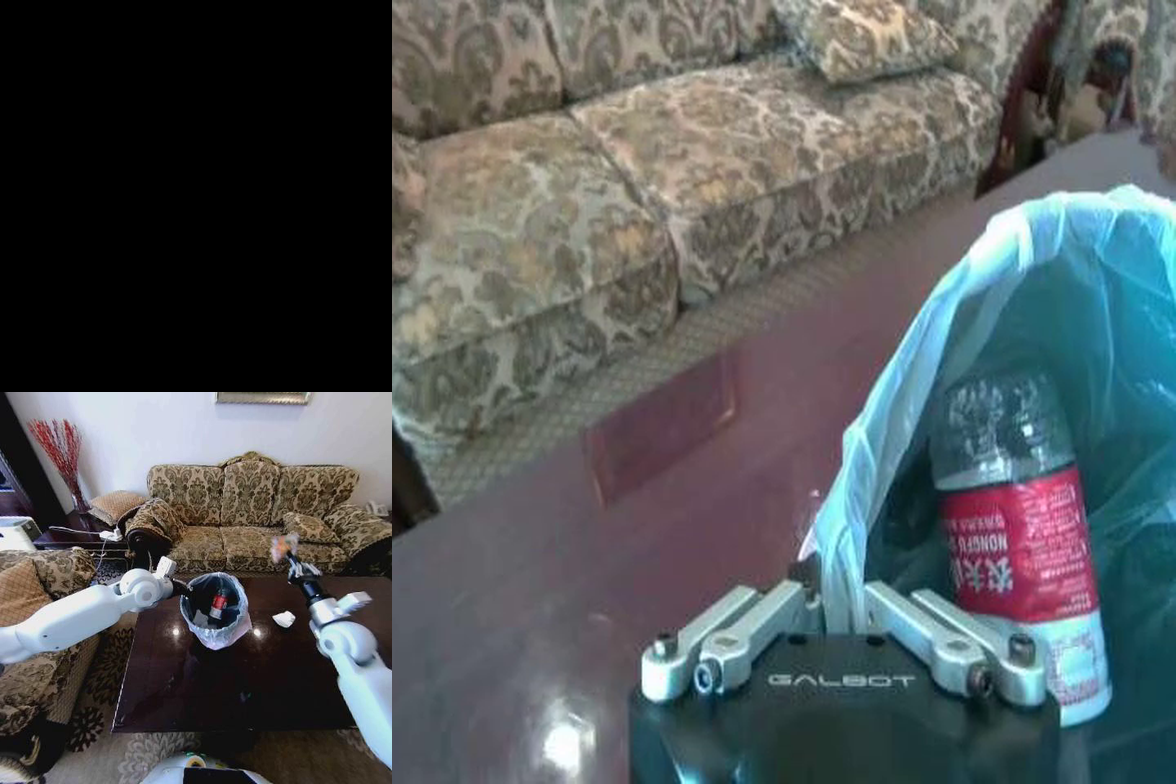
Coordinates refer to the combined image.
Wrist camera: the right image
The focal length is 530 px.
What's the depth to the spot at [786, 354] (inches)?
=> 29.4 inches.
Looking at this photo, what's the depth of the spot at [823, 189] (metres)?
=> 1.217 metres.
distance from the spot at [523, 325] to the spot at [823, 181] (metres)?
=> 0.669 metres.
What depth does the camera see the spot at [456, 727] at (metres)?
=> 0.449 metres.
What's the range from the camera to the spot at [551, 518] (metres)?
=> 0.580 metres.
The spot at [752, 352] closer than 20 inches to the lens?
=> No.
